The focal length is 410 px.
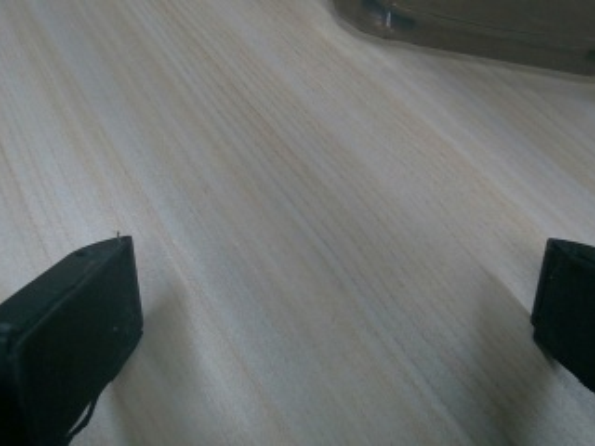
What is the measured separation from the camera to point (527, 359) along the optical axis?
92 mm

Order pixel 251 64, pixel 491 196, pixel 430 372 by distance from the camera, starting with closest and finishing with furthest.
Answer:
pixel 430 372, pixel 491 196, pixel 251 64

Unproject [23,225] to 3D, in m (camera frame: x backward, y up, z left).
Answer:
(-0.108, -0.001, 0.074)

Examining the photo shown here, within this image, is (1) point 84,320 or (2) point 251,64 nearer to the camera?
(1) point 84,320

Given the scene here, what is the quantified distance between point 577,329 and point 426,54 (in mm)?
101

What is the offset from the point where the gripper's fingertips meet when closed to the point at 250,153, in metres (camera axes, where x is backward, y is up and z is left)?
(-0.006, 0.027, 0.023)

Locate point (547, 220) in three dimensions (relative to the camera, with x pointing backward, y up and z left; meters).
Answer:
(-0.108, 0.001, -0.067)

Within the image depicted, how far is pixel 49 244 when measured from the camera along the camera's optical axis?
10.6cm

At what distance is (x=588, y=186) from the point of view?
4.44 inches

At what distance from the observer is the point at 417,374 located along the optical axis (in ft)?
0.298

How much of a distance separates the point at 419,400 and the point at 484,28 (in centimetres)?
12.4

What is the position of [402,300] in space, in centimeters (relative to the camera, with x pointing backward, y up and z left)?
(-9.9, -1.9, -2.6)

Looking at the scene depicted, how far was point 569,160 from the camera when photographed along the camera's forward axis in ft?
0.383

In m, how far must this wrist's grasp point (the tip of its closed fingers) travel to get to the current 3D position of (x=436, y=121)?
0.051

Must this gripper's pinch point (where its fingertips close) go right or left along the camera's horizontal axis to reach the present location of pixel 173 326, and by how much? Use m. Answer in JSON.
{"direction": "left", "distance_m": 0.038}

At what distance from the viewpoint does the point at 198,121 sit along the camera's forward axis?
0.408 ft

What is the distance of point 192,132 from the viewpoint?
4.81 inches

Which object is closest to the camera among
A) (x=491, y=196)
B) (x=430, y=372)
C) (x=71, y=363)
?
(x=71, y=363)

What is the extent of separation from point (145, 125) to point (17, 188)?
0.040m

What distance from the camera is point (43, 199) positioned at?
0.367ft

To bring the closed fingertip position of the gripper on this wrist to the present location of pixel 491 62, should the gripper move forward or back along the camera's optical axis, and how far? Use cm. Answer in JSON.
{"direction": "forward", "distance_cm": 2.3}

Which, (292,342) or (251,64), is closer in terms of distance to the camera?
(292,342)

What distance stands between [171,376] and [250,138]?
69mm

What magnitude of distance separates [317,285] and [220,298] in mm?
24

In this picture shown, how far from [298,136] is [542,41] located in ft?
0.302

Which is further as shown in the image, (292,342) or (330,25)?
(330,25)

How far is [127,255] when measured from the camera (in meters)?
0.078
